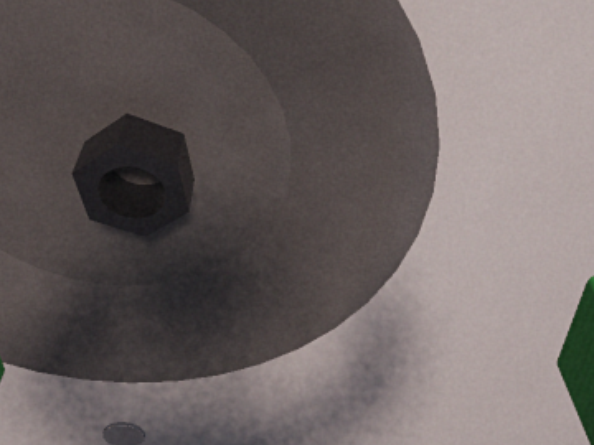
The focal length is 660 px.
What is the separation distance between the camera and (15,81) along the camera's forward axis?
19.5cm

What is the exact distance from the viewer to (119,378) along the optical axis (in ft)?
0.899

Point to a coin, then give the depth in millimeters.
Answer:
[124, 434], 328 millimeters

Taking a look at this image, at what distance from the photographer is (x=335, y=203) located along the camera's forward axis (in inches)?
8.73

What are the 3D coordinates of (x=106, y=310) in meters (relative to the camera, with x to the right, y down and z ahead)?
(-0.074, 0.034, 0.258)

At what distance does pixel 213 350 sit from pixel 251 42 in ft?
0.433

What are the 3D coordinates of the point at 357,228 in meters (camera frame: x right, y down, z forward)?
(0.021, 0.002, 0.226)

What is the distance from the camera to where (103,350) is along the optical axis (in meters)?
0.267

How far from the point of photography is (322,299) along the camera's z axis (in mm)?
248

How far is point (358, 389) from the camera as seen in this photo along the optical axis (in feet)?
1.021

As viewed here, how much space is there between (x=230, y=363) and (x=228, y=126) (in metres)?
0.107

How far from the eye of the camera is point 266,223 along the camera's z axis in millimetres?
235

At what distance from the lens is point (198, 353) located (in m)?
0.268

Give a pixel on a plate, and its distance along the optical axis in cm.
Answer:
[48,18], 18.2 cm

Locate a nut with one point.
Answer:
[126, 195]
